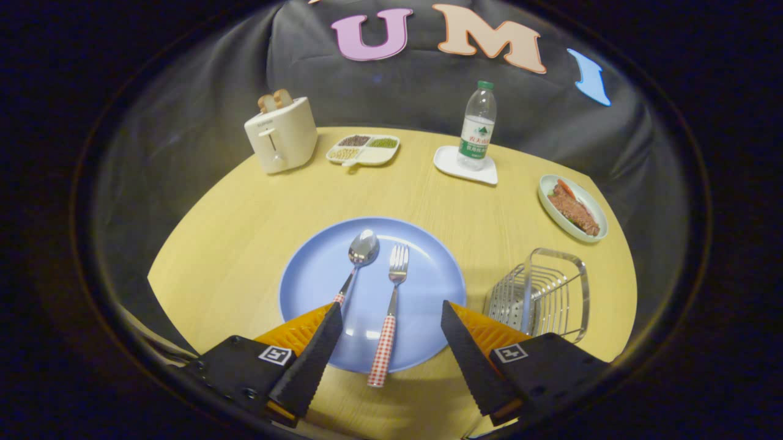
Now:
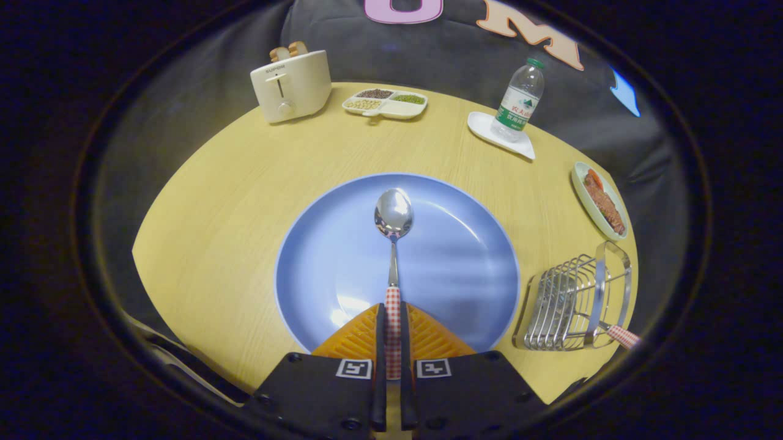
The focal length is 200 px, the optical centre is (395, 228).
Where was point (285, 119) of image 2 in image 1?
[280, 170]
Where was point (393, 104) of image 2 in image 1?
[369, 151]
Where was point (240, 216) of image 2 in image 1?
[249, 254]
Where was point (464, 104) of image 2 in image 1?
[434, 138]
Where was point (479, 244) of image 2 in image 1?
[437, 266]
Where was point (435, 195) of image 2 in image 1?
[398, 230]
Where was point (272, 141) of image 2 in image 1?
[270, 190]
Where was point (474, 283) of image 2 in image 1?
[433, 298]
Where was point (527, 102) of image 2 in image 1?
[482, 130]
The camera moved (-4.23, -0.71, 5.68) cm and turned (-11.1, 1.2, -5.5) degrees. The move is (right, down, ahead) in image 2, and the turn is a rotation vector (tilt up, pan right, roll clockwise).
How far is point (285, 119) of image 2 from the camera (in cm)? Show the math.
Match in image 1: (280, 170)
Lens distortion: too large to triangulate
Estimated depth ≈ 30.4 cm
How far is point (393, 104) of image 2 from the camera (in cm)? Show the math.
Match in image 1: (369, 151)
Lens distortion: too large to triangulate
Estimated depth ≈ 32.0 cm
